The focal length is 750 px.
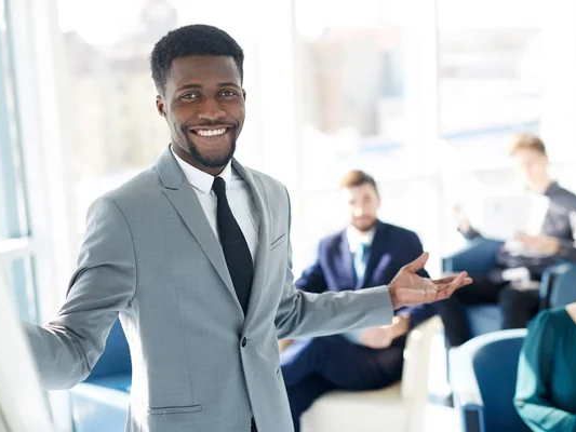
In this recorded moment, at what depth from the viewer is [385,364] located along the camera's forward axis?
311 centimetres

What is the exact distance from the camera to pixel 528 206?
4.03m

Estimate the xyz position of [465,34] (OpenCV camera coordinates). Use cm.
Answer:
(123, -126, 522)

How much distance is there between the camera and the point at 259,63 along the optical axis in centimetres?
410

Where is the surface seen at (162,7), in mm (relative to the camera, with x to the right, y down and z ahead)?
(-666, -1112, 3983)

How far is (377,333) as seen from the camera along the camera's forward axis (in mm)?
3140

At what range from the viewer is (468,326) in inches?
149

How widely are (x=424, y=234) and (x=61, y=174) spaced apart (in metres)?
2.41

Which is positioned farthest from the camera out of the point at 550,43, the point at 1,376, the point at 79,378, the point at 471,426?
the point at 550,43

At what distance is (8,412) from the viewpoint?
1.34 ft

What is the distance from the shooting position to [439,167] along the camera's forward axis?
4.67 metres

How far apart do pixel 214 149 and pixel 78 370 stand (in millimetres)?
453

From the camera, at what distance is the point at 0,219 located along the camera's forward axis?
3224 millimetres

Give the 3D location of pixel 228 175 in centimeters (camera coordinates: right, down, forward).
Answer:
(-11, -8, 143)

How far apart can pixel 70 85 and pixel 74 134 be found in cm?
24

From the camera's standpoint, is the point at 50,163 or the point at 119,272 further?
the point at 50,163

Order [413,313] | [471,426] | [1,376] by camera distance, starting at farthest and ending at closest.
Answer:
[413,313] → [471,426] → [1,376]

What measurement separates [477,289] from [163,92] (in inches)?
108

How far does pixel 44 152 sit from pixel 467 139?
8.88ft

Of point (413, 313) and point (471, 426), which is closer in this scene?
point (471, 426)

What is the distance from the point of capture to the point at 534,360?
233cm

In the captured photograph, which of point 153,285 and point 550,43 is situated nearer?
point 153,285

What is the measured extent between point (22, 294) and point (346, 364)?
148cm
